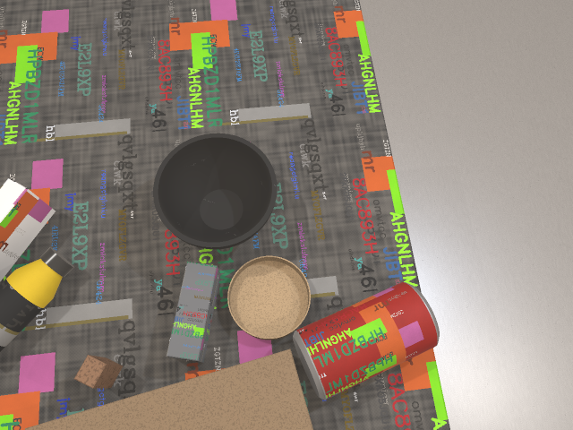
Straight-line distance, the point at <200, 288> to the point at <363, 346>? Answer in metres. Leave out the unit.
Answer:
0.158
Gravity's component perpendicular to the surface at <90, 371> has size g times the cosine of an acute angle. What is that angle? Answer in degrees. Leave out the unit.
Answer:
0
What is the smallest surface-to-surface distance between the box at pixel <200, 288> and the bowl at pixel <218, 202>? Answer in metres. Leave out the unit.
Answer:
0.015
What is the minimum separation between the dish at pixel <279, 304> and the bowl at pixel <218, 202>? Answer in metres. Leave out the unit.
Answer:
0.023
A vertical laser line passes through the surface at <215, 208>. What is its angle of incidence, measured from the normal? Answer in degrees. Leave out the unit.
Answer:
0
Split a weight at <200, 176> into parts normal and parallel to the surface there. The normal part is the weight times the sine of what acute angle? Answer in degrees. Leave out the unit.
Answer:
37
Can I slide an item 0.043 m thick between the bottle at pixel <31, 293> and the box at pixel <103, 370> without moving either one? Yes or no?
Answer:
yes
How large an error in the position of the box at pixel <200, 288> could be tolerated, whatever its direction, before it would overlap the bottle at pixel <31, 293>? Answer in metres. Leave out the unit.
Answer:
0.113
